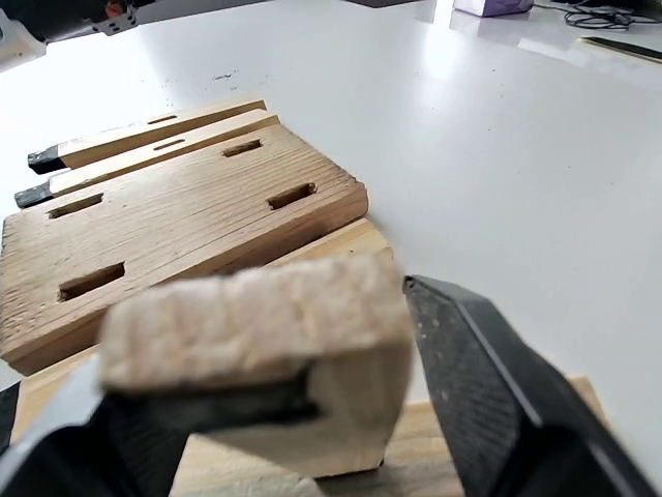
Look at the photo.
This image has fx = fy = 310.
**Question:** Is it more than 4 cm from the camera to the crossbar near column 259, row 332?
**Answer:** Yes.

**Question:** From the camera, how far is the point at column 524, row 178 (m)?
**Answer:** 0.256 m.

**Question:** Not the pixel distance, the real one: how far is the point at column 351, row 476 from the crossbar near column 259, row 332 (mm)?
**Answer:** 91 mm.

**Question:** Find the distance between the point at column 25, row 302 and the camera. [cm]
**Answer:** 16.9 cm.

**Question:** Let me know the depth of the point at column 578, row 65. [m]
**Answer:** 0.410 m.

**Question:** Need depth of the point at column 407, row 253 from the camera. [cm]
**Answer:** 20.9 cm.

